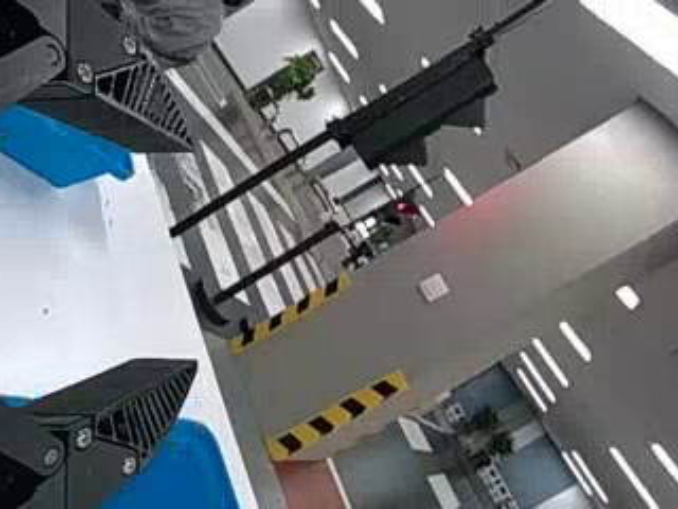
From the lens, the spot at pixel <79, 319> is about 0.43 meters away.
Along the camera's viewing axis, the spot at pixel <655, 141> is 2.33 meters out.
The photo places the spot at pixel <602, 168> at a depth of 2.37 meters.
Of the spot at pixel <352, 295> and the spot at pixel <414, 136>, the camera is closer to the spot at pixel <414, 136>.
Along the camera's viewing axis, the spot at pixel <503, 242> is 2.40 meters out.
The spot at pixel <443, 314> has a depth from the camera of 2.35 meters.
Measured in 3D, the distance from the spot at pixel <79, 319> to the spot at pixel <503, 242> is 2.26 meters.
